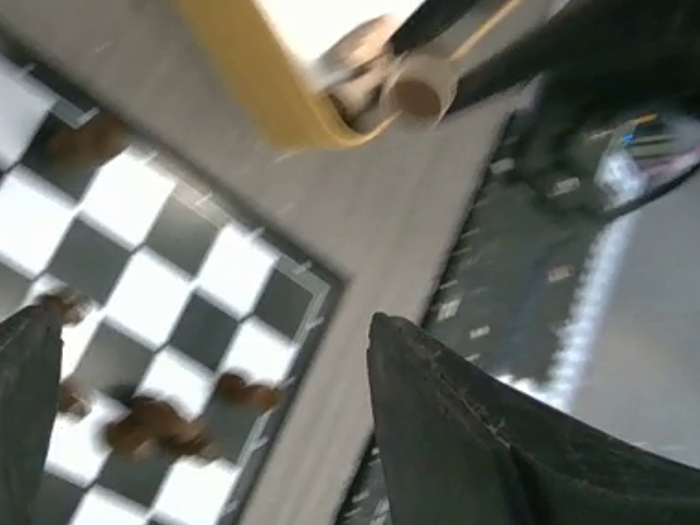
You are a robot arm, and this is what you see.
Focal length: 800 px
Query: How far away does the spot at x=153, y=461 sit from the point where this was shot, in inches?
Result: 13.3 inches.
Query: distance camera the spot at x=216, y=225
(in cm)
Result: 35.8 centimeters.
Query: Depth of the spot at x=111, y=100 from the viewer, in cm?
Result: 34.0 centimeters.
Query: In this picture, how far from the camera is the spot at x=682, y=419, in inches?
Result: 24.4 inches.
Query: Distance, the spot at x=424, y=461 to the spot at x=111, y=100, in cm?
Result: 27.6 centimeters.
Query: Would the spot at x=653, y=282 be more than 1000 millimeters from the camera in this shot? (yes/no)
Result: No.
